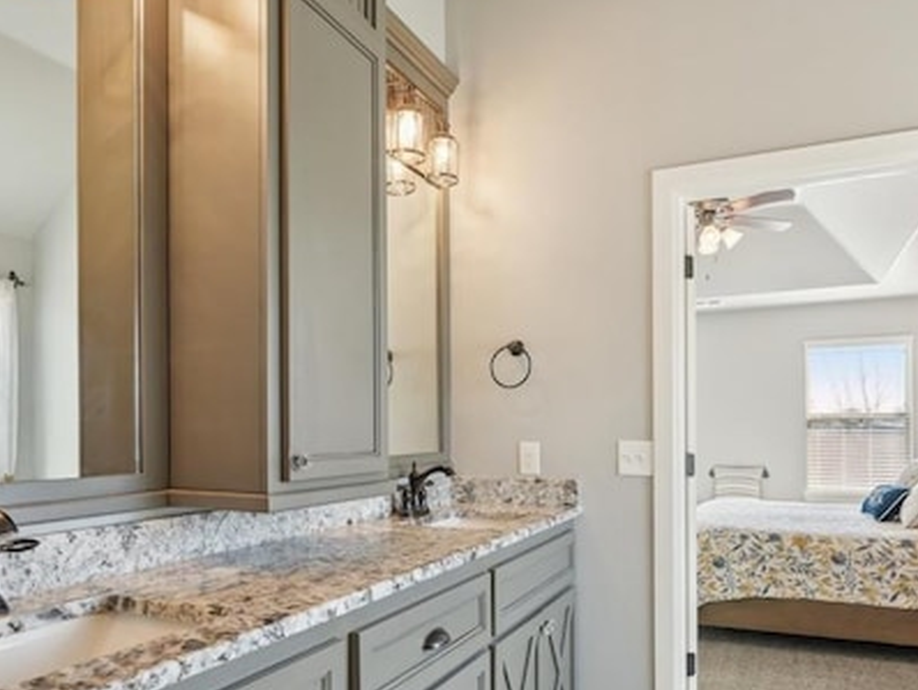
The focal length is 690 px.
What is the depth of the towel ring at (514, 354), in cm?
273.2
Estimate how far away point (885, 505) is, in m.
4.291
